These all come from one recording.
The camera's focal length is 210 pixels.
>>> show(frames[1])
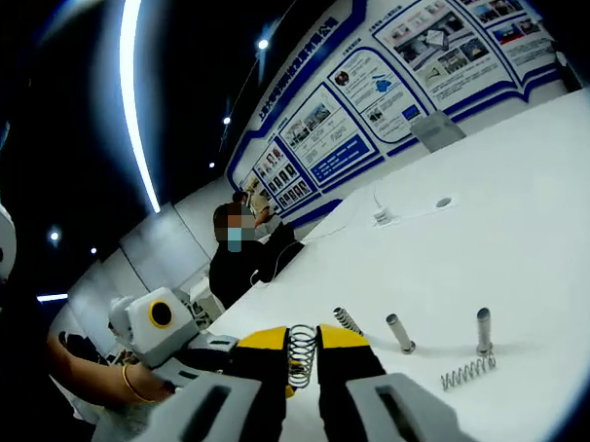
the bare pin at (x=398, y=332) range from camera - 0.16 metres
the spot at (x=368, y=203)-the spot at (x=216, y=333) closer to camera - the spot at (x=216, y=333)
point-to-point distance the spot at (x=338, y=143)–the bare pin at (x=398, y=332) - 2.59 metres
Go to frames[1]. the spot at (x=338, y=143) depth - 2.46 metres
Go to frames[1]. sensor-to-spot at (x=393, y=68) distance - 1.42 metres
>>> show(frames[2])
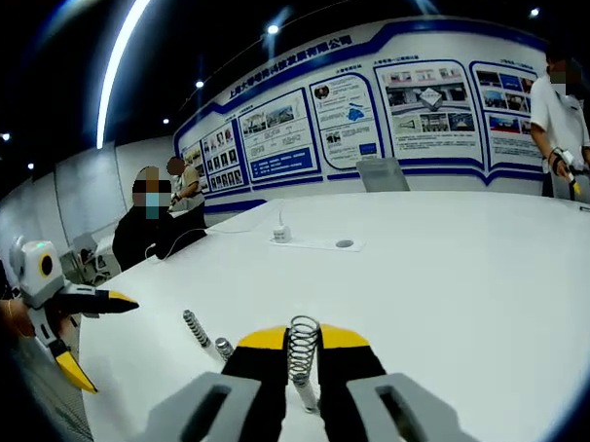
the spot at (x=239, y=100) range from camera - 2.65 metres
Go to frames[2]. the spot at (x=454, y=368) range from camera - 0.11 metres
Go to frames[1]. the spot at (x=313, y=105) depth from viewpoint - 2.31 metres
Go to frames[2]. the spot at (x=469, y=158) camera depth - 1.36 metres
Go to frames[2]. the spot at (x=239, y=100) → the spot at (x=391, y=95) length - 2.16 metres
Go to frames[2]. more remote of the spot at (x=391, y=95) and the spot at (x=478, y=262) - the spot at (x=391, y=95)
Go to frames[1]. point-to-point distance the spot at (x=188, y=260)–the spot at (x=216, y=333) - 4.27 metres
